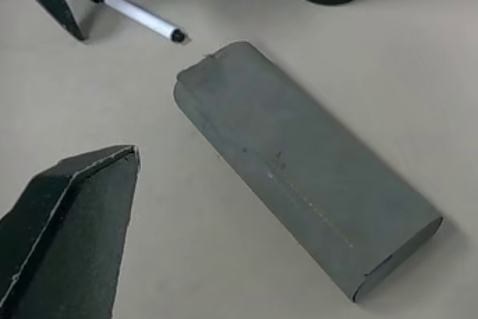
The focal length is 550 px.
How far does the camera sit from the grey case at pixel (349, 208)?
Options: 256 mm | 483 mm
256 mm
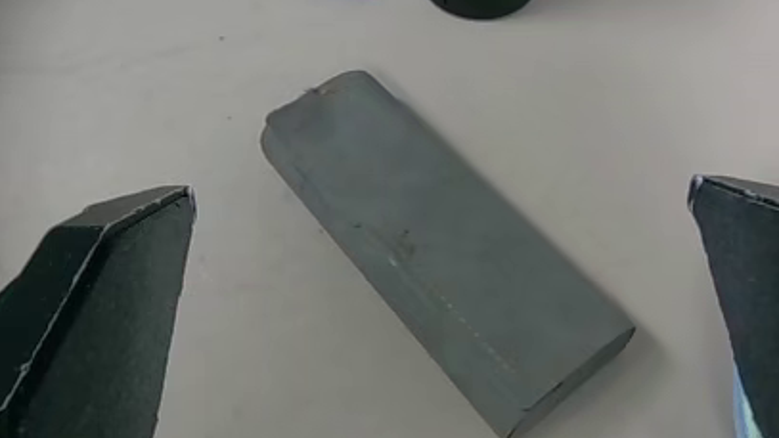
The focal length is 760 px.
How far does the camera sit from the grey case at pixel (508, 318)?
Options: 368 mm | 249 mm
249 mm
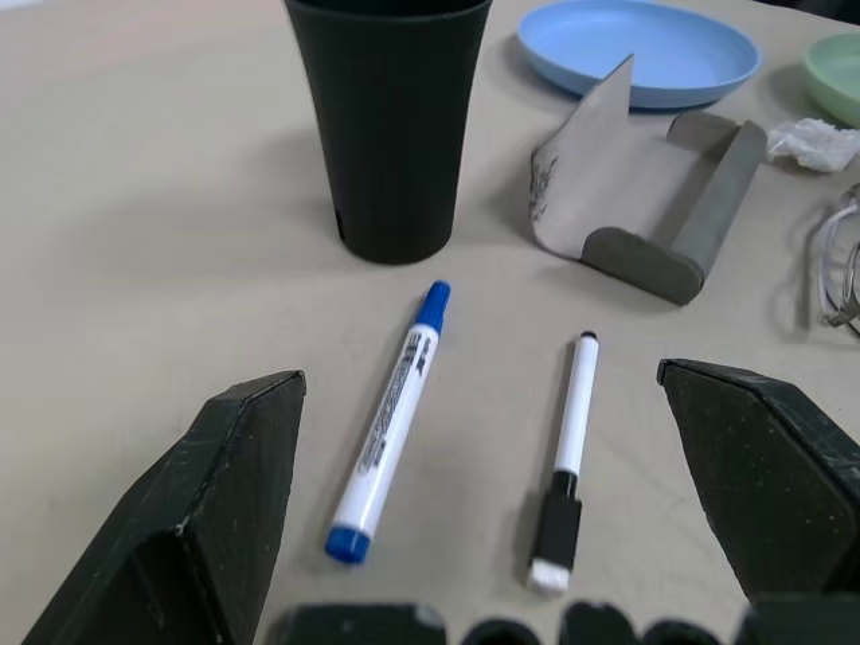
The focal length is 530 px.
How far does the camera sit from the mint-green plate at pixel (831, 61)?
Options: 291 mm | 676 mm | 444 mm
444 mm
